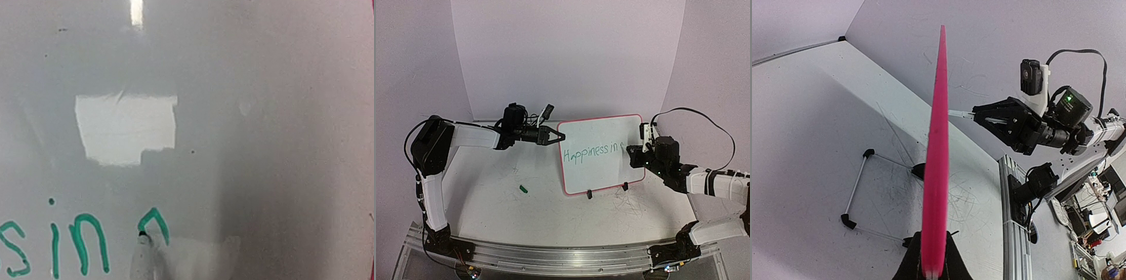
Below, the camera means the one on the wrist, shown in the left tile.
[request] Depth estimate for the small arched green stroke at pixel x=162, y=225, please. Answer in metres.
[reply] 0.146 m.
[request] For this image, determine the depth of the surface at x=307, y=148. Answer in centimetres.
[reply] 13.8 cm.
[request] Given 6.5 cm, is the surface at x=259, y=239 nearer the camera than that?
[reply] No.
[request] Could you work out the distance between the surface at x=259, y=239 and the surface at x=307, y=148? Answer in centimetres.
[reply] 4.3 cm.
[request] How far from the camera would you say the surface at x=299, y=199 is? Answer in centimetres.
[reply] 14.1 cm.
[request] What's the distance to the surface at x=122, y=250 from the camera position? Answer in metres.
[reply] 0.149 m.
